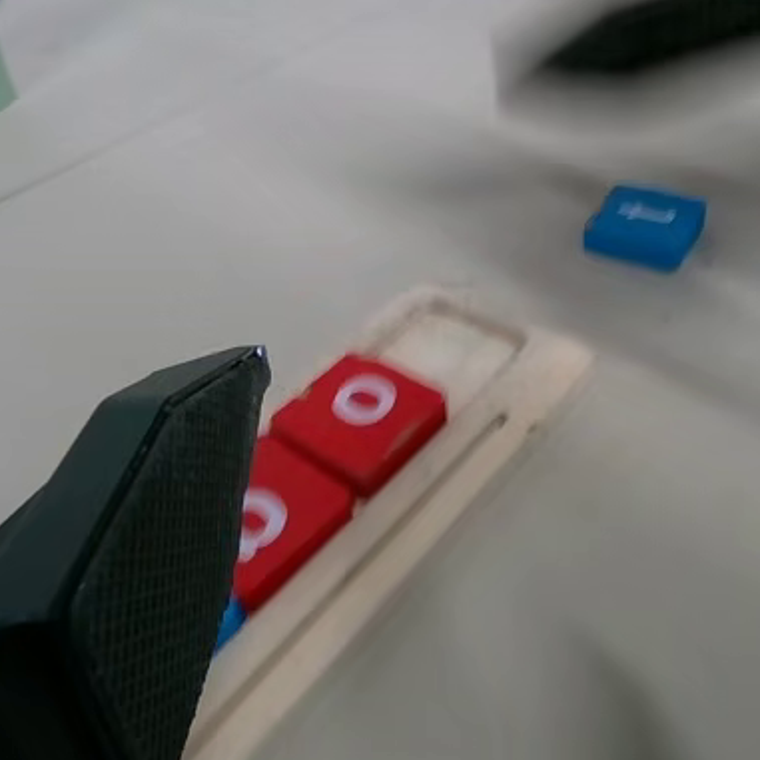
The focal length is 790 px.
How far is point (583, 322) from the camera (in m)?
0.22
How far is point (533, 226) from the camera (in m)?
0.25
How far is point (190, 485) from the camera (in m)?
0.08
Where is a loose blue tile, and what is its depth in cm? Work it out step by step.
Location: (647, 226)
Edge pixels: (592, 217), (698, 238)
Span in the image = √((698 - 592)² + (238 - 217)²) = 108 px
Actual span ≈ 3.1 cm
Distance = focal length · actual span / span in the image = 790 · 3.1 / 108 = 22.7 cm
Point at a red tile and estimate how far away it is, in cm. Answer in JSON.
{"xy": [258, 521], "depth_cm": 15.6}
